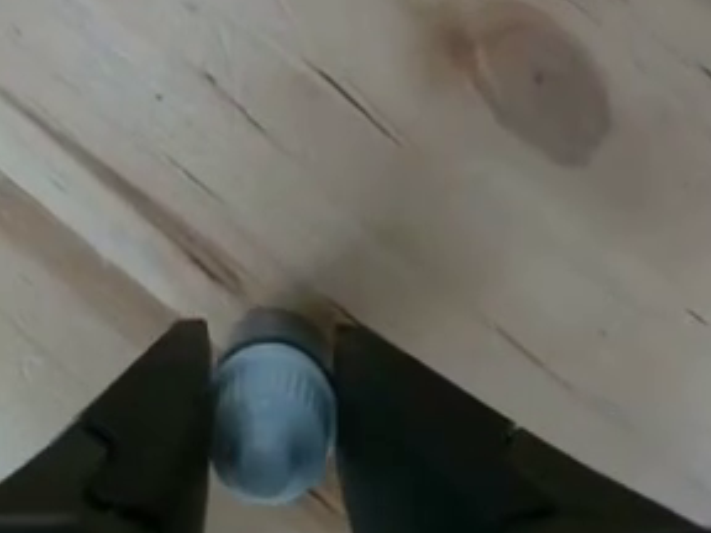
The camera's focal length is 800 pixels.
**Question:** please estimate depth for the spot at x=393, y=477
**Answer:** 3.3 inches

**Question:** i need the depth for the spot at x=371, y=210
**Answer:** 5.2 inches

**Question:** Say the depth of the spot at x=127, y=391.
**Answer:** 3.1 inches

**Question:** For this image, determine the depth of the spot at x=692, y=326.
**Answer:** 5.3 inches

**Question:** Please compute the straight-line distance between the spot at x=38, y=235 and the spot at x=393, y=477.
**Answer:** 3.1 inches

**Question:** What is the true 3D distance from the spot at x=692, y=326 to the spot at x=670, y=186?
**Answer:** 0.9 inches

